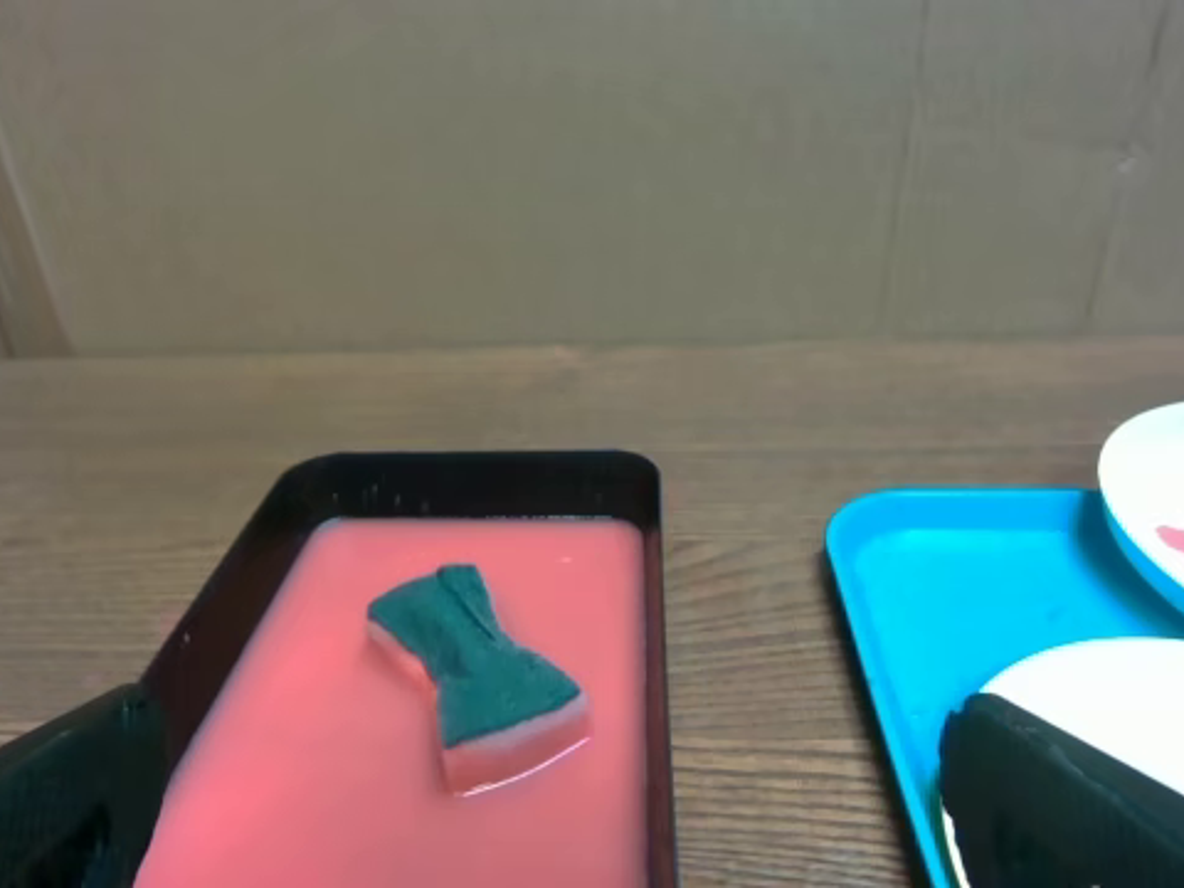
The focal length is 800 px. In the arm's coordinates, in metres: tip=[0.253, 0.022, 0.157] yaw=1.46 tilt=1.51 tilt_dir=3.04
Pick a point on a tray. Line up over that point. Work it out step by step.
Tray: pixel (985, 575)
Spot straight below the gripper: below the picture
Error right in the picture ≈ 0.181 m
Error up in the picture ≈ 0.215 m
Picture right, in the arm's axes = (cos(yaw), sin(yaw)) = (cos(1.46), sin(1.46)) = (0.111, 0.994)
Picture up, in the arm's axes = (-sin(yaw), cos(yaw)) = (-0.994, 0.111)
Move = error right × picture right + error up × picture up = 0.181 × (0.111, 0.994) + 0.215 × (-0.994, 0.111) = (-0.194, 0.204) m
New position = tip + move = (0.253, 0.022) + (-0.194, 0.204) = (0.059, 0.226) m
Length of the move = √((-0.194)² + 0.204²) = 0.282 m
Lined up to begin with (within 0.02 m)? 0.282 ≥ 0.02, so no
